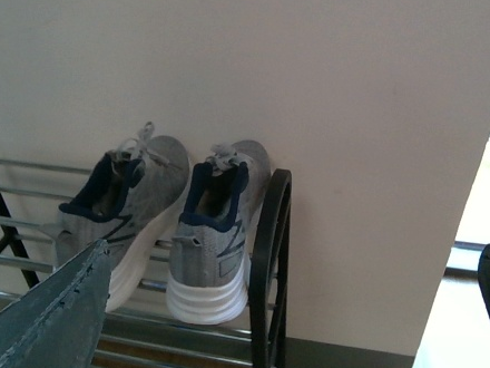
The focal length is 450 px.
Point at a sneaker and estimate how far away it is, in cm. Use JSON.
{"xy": [207, 294], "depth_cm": 44.2}
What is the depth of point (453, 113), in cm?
54.3
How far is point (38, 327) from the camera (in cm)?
7.2
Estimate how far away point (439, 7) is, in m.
0.484
